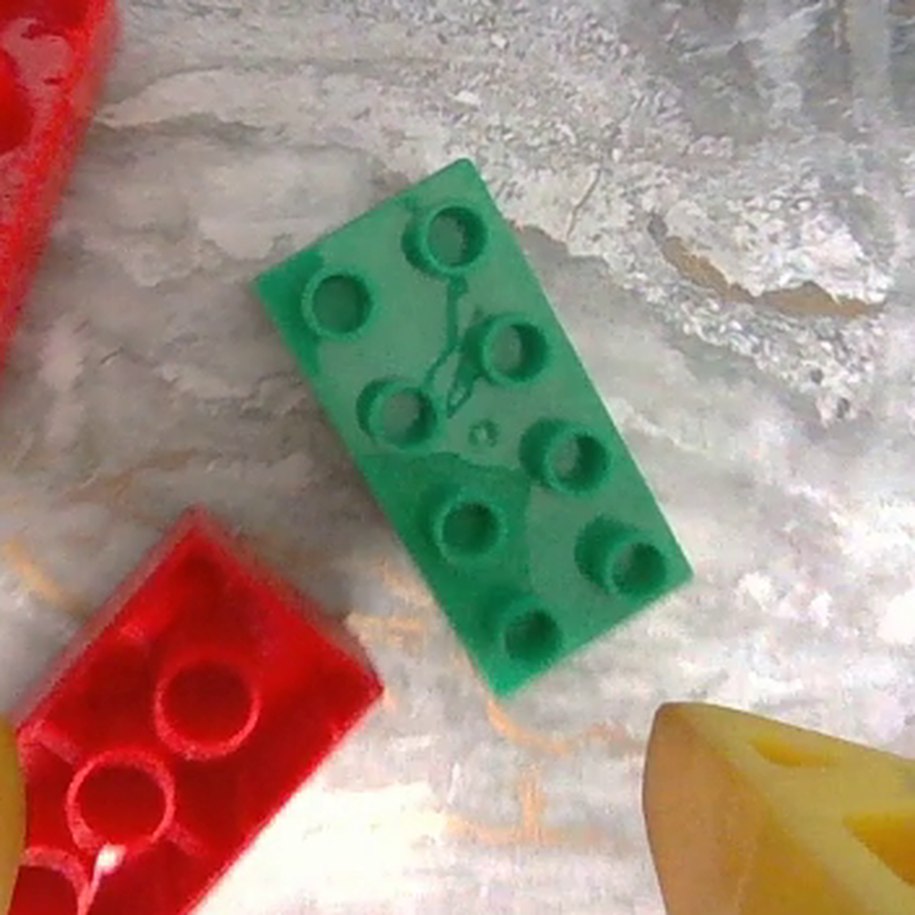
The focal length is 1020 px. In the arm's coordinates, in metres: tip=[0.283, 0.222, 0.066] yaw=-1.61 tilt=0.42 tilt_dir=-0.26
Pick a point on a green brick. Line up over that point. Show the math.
Green brick: pixel (471, 422)
Going straight down, the gripper lands at: (307, 646)
Error right in the picture: about 0.021 m
Error up in the picture: about 0.029 m
Picture right, in the arm's axes = (cos(yaw), sin(yaw)) = (cos(-1.61), sin(-1.61)) = (-0.039, -0.999)
Picture up, in the arm's axes = (-sin(yaw), cos(yaw)) = (0.999, -0.039)
Move = error right * picture right + error up * picture up = 0.021 * (-0.039, -0.999) + 0.029 * (0.999, -0.039) = (0.028, -0.022) m
Goal = tip + move = (0.283, 0.222) + (0.028, -0.022) = (0.311, 0.200) m
Length of the move = sqrt(0.028^2 + (-0.022)^2) = 0.036 m
Lined up before the move (within 0.02 m)? 0.036 >= 0.02, so no
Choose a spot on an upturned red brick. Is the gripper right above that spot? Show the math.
Upturned red brick: pixel (172, 718)
Going straight down, the gripper lands at: (307, 646)
Error right in the picture: about -0.018 m
Error up in the picture: about -0.007 m
Picture right, in the arm's axes = (cos(yaw), sin(yaw)) = (cos(-1.61), sin(-1.61)) = (-0.039, -0.999)
Picture up, in the arm's axes = (-sin(yaw), cos(yaw)) = (0.999, -0.039)
Move = error right * picture right + error up * picture up = -0.018 * (-0.039, -0.999) + (-0.007) * (0.999, -0.039) = (-0.006, 0.018) m
Goal = tip + move = (0.283, 0.222) + (-0.006, 0.018) = (0.277, 0.240) m
Length of the move = sqrt((-0.006)^2 + 0.018^2) = 0.019 m
Lined up (within 0.02 m)? 0.019 < 0.02, so yes
